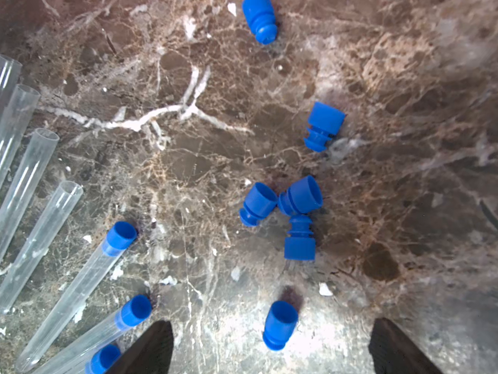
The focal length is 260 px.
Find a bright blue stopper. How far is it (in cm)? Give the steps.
Pixel: (282, 317)
Edge pixels: (265, 321), (293, 331)
Span in pixels = √((293 − 265)² + (331 − 321)²) = 30 px
Real span ≈ 1.4 cm
Distance from the camera = focal length × real span ÷ span in pixels = 260 × 1.4 ÷ 30 = 12.1 cm
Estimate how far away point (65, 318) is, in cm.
19.6
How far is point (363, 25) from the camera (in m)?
0.127
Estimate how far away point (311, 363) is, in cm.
13.5
